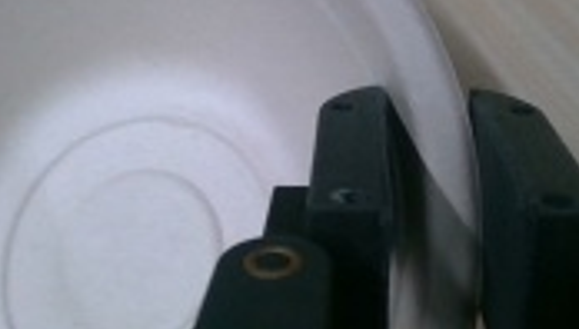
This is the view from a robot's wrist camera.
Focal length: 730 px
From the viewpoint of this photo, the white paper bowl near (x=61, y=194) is 152 mm away.
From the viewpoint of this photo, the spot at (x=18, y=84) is 136 mm away.
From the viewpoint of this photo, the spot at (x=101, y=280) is 148 mm away.
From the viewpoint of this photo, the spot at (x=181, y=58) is 134 mm away.
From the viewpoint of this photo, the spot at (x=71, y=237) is 151 mm away.
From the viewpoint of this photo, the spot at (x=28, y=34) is 129 mm away.
